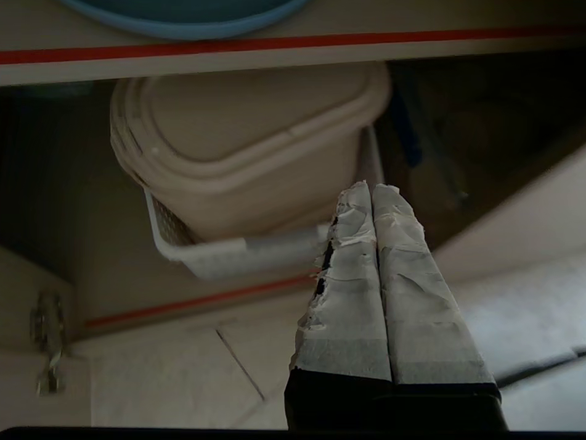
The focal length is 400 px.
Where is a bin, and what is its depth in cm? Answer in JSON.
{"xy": [238, 150], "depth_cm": 33.2}
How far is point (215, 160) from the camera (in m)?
0.325
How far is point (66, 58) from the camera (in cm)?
21.8
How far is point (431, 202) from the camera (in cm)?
51.5
